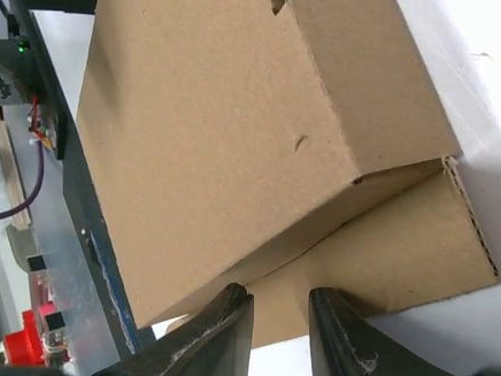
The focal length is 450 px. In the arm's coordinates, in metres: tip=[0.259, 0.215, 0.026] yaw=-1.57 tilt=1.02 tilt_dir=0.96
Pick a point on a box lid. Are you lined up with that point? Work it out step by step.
Box lid: at (222, 113)
Spot straight below the gripper: (313, 280)
Gap right in the image ≈ -0.001 m
Gap up in the image ≈ 0.058 m
Image right, in the arm's axes = (cos(yaw), sin(yaw)) = (cos(-1.57), sin(-1.57)) = (0.001, -1.000)
Image up, in the arm's axes = (-sin(yaw), cos(yaw)) = (1.000, 0.001)
Move = gap right · image right + gap up · image up = -0.001 · (0.001, -1.000) + 0.058 · (1.000, 0.001) = (0.058, 0.001) m
Goal = tip + move = (0.259, 0.215) + (0.058, 0.001) = (0.317, 0.216) m
Distance to move = √(0.058² + 0.001²) = 0.058 m
Lined up (within 0.02 m)? 0.058 ≥ 0.02, so no
